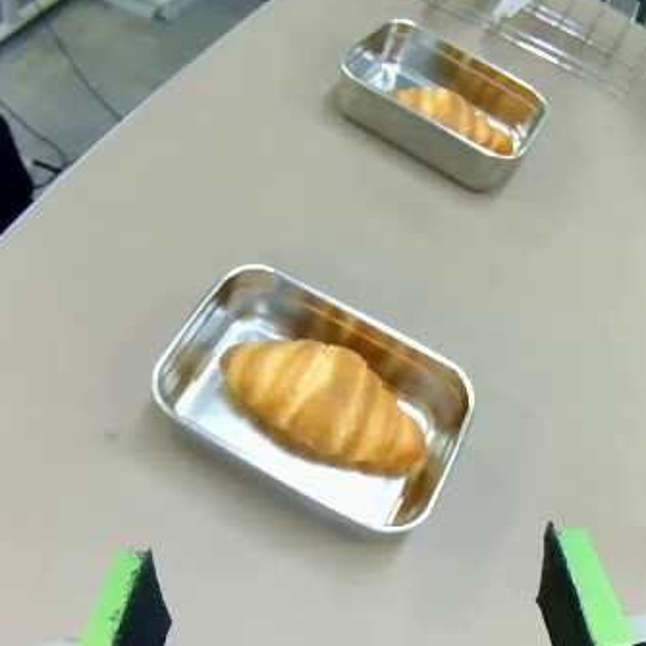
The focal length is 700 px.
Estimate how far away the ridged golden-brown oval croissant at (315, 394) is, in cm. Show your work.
Real size ≈ 12.8 cm
Opposite edges: (256, 341), (401, 471)
Apparent size = √((401 − 256)² + (471 − 341)²) = 195 px
Depth = focal length × real size ÷ apparent size = 700 × 12.8 ÷ 195 = 45.9 cm
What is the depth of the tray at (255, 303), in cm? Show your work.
Real size ≈ 19.3 cm
Opposite edges: (181, 328), (448, 468)
Apparent size = √((448 − 181)² + (468 − 328)²) = 301 px
Depth = focal length × real size ÷ apparent size = 700 × 19.3 ÷ 301 = 44.9 cm
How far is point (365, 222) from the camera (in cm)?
57.3
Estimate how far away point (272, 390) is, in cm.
44.1
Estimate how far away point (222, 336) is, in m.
0.490
